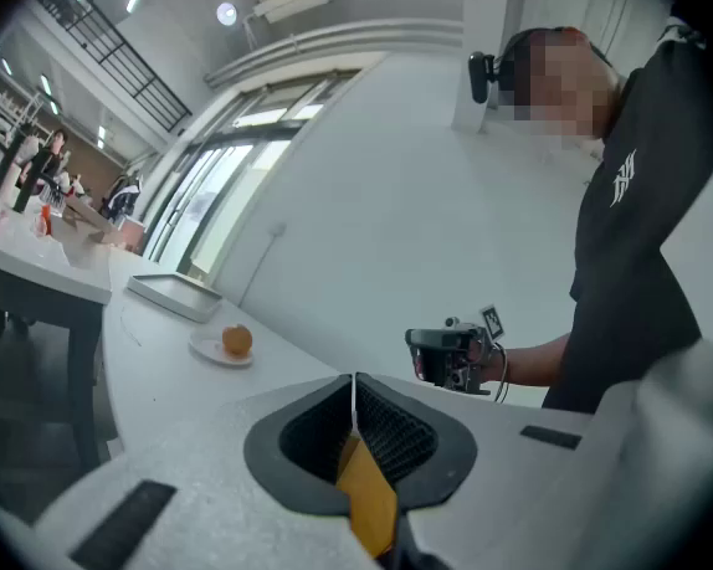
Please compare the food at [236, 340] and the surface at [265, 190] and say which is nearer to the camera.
the food at [236, 340]

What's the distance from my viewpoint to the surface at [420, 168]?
98.0 cm

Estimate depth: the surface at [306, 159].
116.0 cm

